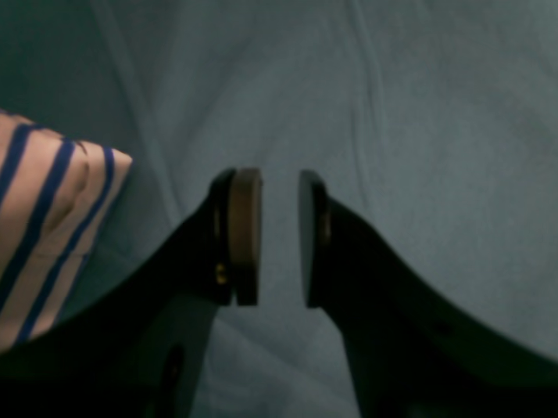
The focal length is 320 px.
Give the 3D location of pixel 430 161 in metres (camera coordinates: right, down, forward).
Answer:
(0.097, -0.031, 0.204)

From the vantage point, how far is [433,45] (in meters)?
0.20

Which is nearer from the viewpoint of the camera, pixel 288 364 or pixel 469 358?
pixel 469 358

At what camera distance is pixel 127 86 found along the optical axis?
19.6 centimetres

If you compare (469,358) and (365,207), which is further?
(365,207)

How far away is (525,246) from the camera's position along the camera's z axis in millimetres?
210

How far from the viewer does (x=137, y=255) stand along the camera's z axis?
0.20m

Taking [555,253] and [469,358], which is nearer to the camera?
[469,358]

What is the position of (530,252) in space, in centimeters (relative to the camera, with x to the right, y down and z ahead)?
(16.7, 2.9, 21.0)

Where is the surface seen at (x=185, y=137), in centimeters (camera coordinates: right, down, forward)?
(-5.8, -4.5, 19.9)

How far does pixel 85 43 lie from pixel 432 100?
8.58 inches

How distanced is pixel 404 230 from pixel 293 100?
10.9cm

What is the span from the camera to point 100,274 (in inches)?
7.91

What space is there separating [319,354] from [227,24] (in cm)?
21.7

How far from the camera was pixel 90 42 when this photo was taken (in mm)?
194

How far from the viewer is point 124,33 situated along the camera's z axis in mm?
194

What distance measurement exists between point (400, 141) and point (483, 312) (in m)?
0.13

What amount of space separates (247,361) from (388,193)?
0.468ft

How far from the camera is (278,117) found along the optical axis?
0.654 feet

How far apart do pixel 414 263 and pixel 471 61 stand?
0.13m

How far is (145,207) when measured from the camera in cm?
20.0
